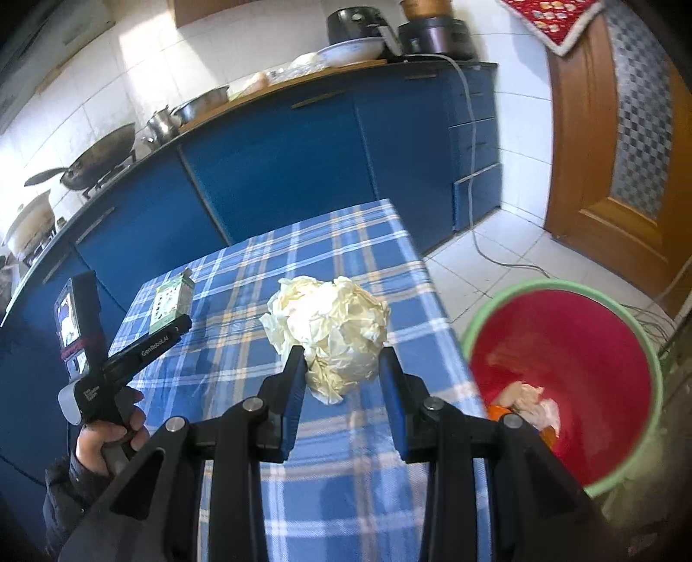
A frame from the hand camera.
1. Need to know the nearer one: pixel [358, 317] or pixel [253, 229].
Pixel [358, 317] is in front.
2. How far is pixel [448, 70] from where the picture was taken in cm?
The depth is 66.5 centimetres.
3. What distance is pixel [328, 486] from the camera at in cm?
15.1 centimetres or so.
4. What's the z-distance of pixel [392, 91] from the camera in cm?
Maybe 64.1 centimetres.
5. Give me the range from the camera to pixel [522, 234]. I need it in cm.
The camera is 105.0 centimetres from pixel [522, 234].
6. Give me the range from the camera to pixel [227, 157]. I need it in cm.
Around 54.1 centimetres.
